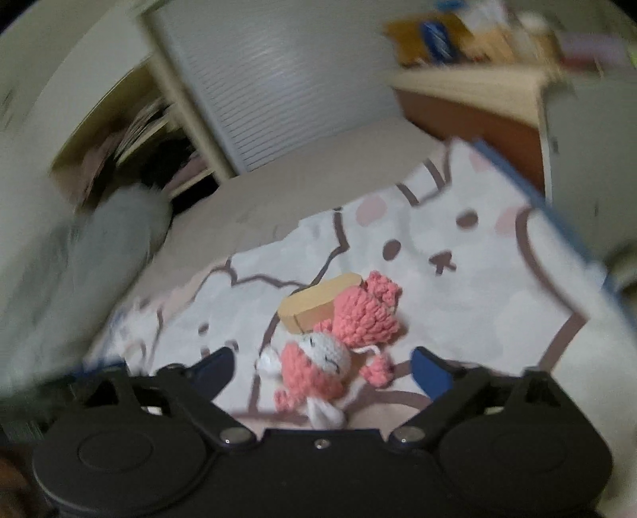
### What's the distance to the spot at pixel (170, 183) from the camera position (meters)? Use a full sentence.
The spot at pixel (170, 183) is at a depth of 1.07m.

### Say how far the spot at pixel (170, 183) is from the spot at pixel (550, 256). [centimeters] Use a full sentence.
The distance separating the spot at pixel (170, 183) and the spot at pixel (550, 256) is roughly 126cm.

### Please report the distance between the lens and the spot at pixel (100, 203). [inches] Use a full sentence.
Along the camera's viewing axis, the spot at pixel (100, 203) is 43in out.

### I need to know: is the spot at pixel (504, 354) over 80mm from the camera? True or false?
True.

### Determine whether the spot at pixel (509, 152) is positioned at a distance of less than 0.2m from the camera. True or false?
False.

